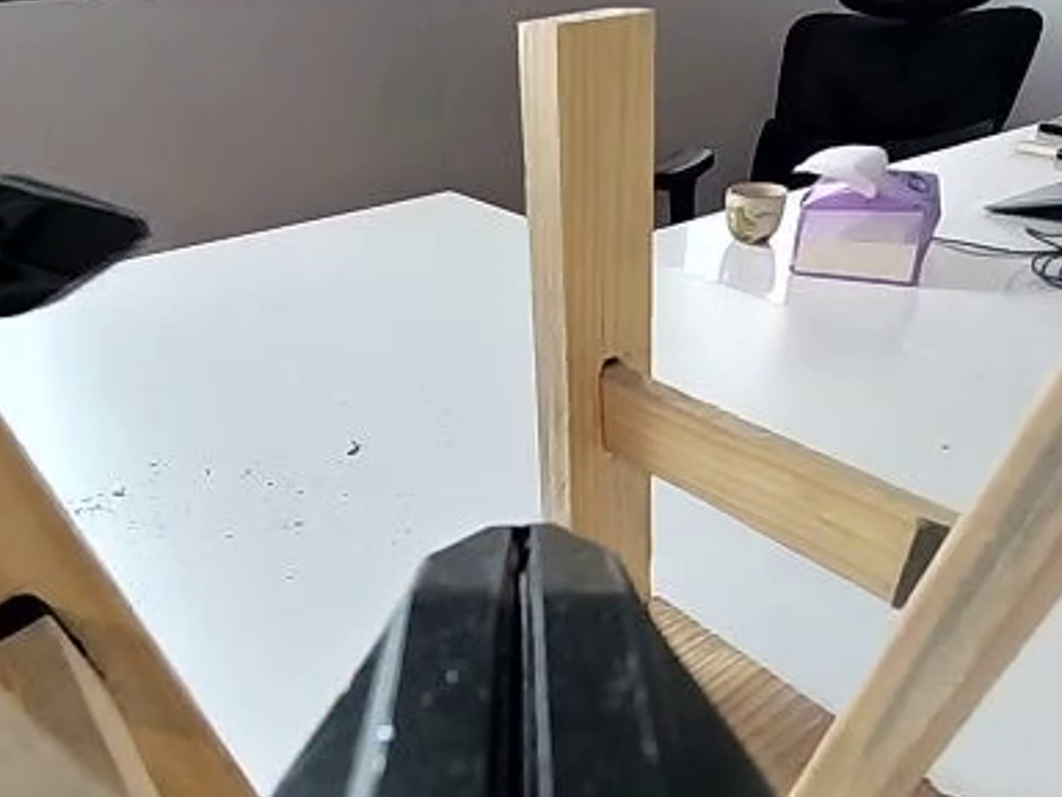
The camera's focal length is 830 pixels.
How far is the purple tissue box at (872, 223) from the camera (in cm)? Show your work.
Real size ~ 10.3 cm
Edge pixels: (800, 216), (934, 230)
Apparent size = sqrt((934 - 800)**2 + (230 - 216)**2) = 135 px
Depth = focal length * real size / apparent size = 830 * 10.3 / 135 = 63.3 cm
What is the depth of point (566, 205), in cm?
20.6
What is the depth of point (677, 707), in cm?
7.1
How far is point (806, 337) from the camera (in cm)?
59.6
